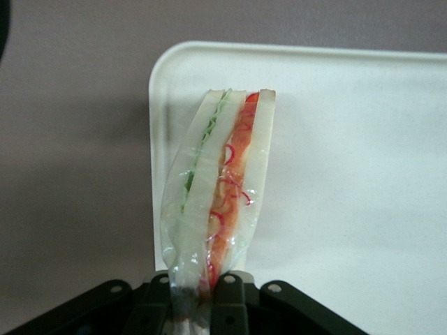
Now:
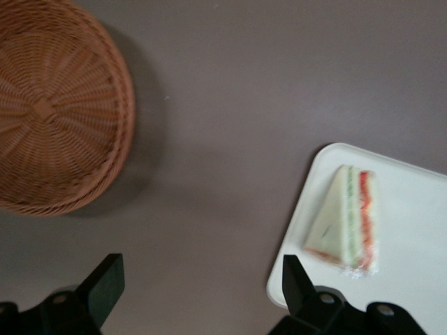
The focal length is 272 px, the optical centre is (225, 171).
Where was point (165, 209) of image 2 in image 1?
out of view
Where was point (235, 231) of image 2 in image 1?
[83, 243]
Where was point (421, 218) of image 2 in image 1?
[389, 151]
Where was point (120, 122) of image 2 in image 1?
out of view
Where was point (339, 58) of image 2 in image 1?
out of view
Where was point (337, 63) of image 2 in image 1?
out of view
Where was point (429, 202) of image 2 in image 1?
[399, 118]
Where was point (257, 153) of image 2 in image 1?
[58, 107]
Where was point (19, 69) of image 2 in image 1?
out of view
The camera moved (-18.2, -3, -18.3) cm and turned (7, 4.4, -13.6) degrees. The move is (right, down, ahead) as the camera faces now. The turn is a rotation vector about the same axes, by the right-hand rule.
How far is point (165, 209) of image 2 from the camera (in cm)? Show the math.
Match in image 1: out of view, so can't triangulate
Depth: about 41.6 cm
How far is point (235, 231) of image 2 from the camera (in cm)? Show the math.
Match in image 1: (83, 243)
Lens distortion: small
With the camera's turn undone = (83, 243) rotated by (-7, -4.4, 13.6) degrees = (31, 242)
Disparity in x = 31 - 235 = -204 px
Pixels from centre = 31 - 225 = -194 px
Depth = (focal length * move right - pixels from centre * move ahead) / disparity = (272 * (-18.2) - (-194) * (-18.3)) / (-204) = (-4950.4 - 3550.2) / (-204) = -8500.6 / (-204) = 41.7 cm
